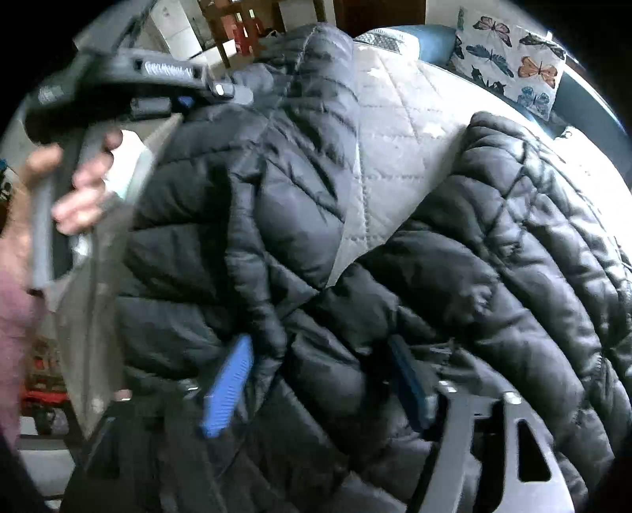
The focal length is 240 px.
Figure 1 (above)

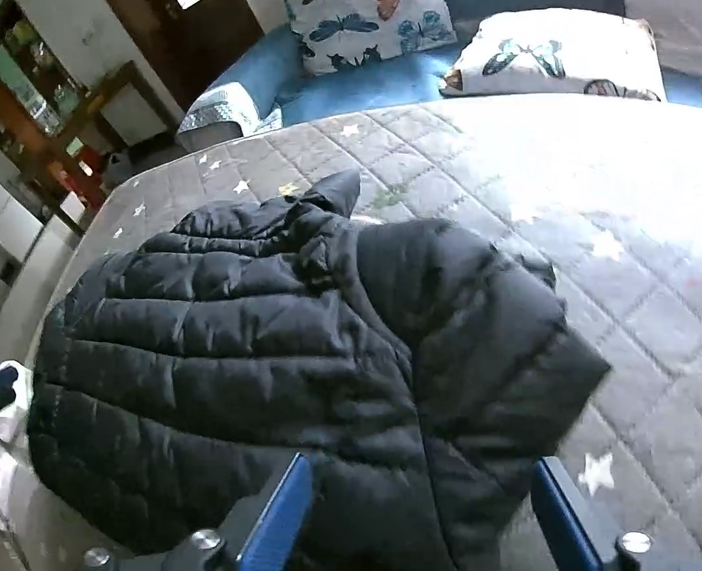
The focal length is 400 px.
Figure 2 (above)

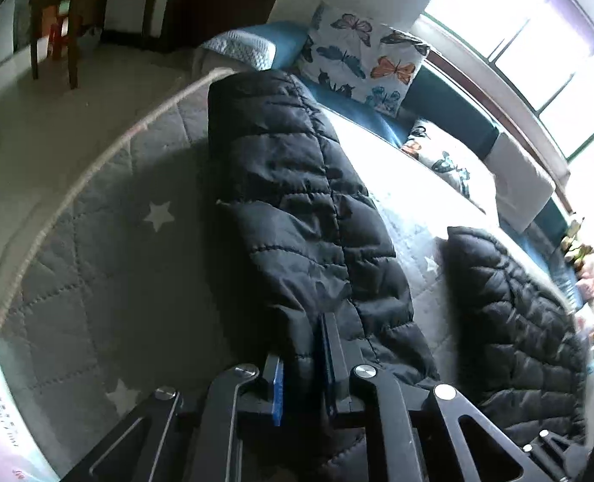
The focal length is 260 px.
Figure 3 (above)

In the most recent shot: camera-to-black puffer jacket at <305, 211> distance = 0.148 metres
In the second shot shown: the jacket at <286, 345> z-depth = 0.191 metres
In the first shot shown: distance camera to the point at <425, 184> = 0.173 metres
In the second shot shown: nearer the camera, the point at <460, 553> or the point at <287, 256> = the point at <460, 553>
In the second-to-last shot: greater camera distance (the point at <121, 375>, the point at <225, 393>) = the point at <121, 375>
